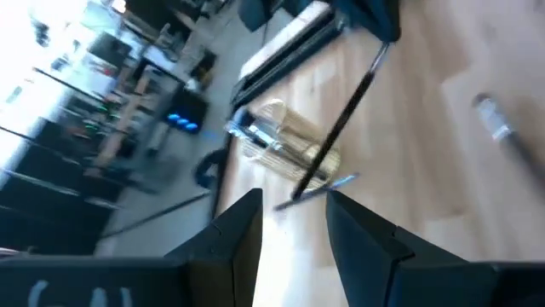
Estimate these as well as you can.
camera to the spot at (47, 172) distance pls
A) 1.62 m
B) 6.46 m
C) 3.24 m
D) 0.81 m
C
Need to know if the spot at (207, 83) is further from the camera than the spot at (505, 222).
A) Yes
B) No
A
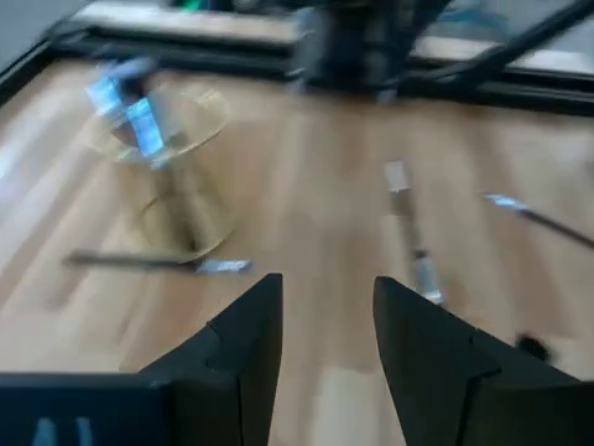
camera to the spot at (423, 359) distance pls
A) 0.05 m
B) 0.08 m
B
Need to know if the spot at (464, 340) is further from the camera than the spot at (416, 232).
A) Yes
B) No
B
